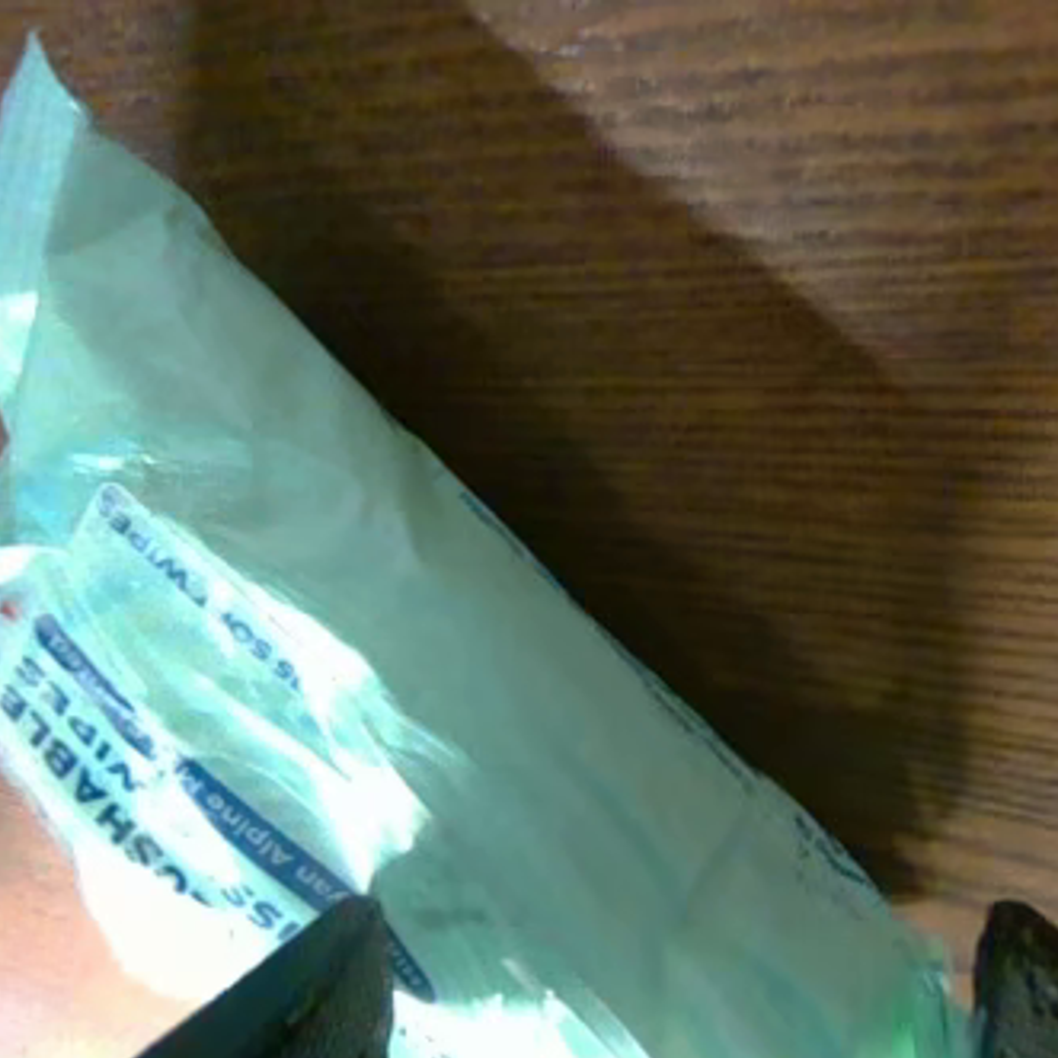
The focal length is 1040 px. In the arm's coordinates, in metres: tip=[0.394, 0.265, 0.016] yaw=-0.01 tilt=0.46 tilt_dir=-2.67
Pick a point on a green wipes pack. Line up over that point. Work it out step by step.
Green wipes pack: pixel (314, 704)
Spot straight below the gripper: (675, 952)
Error right in the image ≈ -0.032 m
Error up in the image ≈ 0.022 m
Image right, in the arm's axes = (cos(yaw), sin(yaw)) = (cos(-0.01), sin(-0.01)) = (1.000, -0.010)
Image up, in the arm's axes = (-sin(yaw), cos(yaw)) = (0.010, 1.000)
Move = error right × image right + error up × image up = -0.032 × (1.000, -0.010) + 0.022 × (0.010, 1.000) = (-0.032, 0.022) m
New position = tip + move = (0.394, 0.265) + (-0.032, 0.022) = (0.362, 0.287) m
Distance to move = √((-0.032)² + 0.022²) = 0.039 m
Lined up before moving (within 0.02 m)? 0.039 ≥ 0.02, so no
